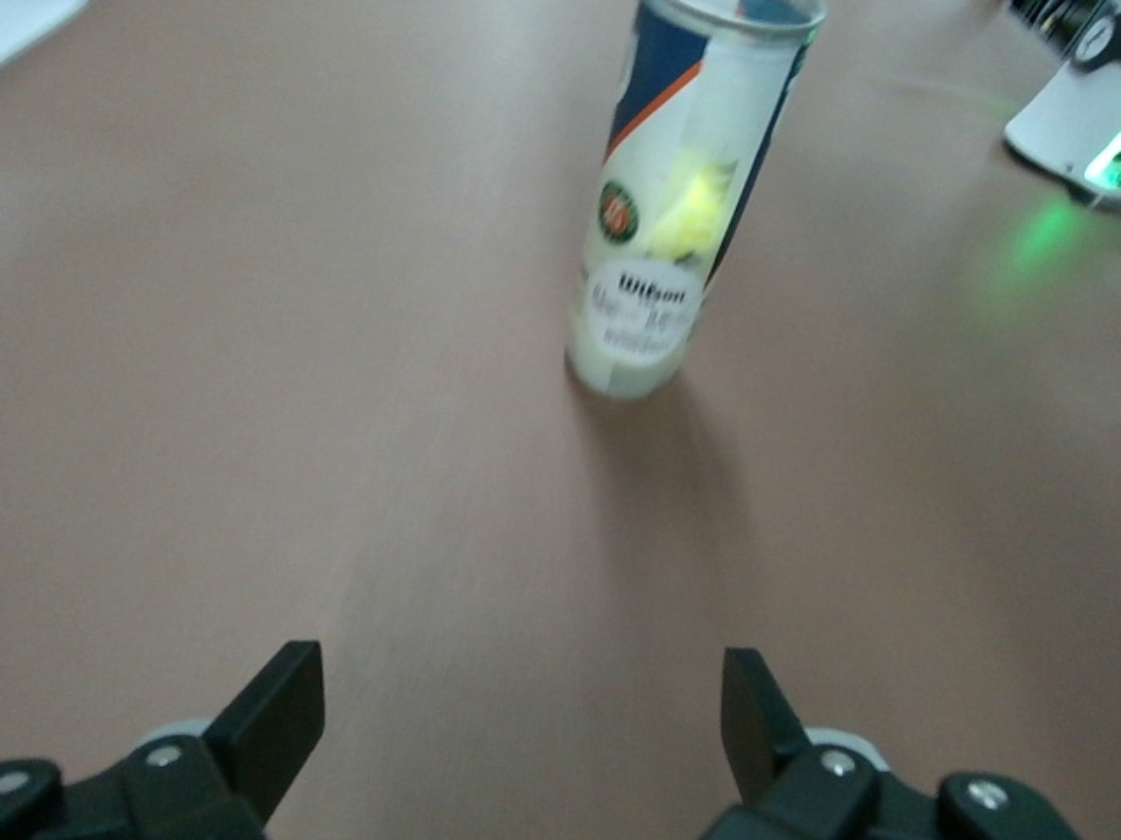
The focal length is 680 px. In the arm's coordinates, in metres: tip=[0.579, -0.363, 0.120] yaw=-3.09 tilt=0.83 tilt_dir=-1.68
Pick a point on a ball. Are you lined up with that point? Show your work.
Ball: pixel (696, 203)
Going straight down, the gripper lands at: (487, 806)
Gap right in the picture ≈ 0.070 m
Gap up in the picture ≈ 0.212 m
Picture right, in the arm's axes = (cos(yaw), sin(yaw)) = (cos(-3.09), sin(-3.09)) = (-0.999, -0.052)
Picture up, in the arm's axes = (-sin(yaw), cos(yaw)) = (0.052, -0.999)
Move = gap right × picture right + gap up × picture up = 0.070 × (-0.999, -0.052) + 0.212 × (0.052, -0.999) = (-0.059, -0.215) m
Target = tip + move = (0.579, -0.363) + (-0.059, -0.215) = (0.520, -0.578) m
Distance to move = √((-0.059)² + (-0.215)²) = 0.223 m
Lined up (within 0.02 m)? 0.223 ≥ 0.02, so no
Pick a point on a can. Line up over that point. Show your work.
Can: pixel (652, 322)
Going straight down, the gripper lands at: (487, 806)
Gap right in the picture ≈ 0.068 m
Gap up in the picture ≈ 0.215 m
Picture right, in the arm's axes = (cos(yaw), sin(yaw)) = (cos(-3.09), sin(-3.09)) = (-0.999, -0.052)
Picture up, in the arm's axes = (-sin(yaw), cos(yaw)) = (0.052, -0.999)
Move = gap right × picture right + gap up × picture up = 0.068 × (-0.999, -0.052) + 0.215 × (0.052, -0.999) = (-0.057, -0.218) m
Target = tip + move = (0.579, -0.363) + (-0.057, -0.218) = (0.522, -0.581) m
Distance to move = √((-0.057)² + (-0.218)²) = 0.225 m
Already lined up (within 0.02 m)? 0.225 ≥ 0.02, so no
